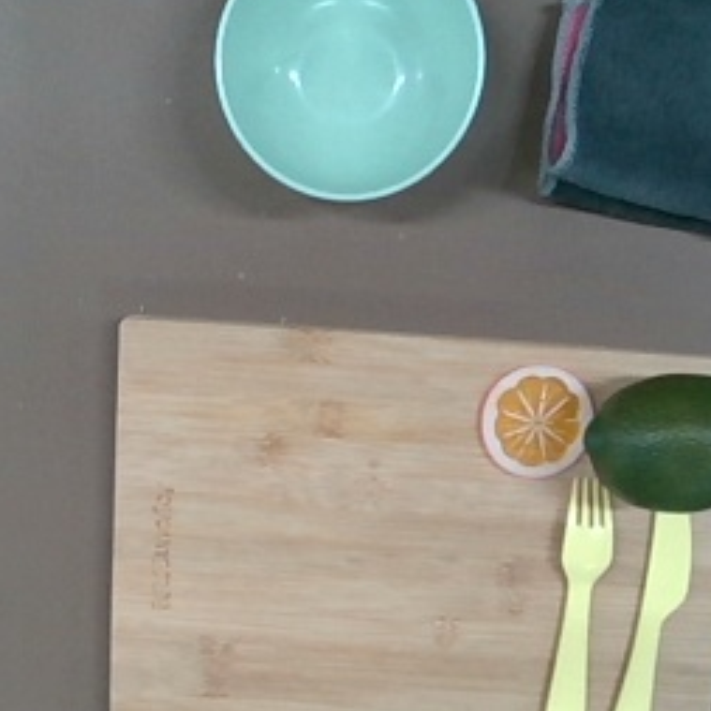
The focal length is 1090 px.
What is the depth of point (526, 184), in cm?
54.2
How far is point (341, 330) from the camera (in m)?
0.548
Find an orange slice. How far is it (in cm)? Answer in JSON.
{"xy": [532, 414], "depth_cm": 54.9}
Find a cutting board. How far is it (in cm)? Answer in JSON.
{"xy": [338, 588], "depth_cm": 57.8}
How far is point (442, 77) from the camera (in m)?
0.501
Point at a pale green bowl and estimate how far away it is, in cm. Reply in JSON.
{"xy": [352, 40], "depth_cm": 51.3}
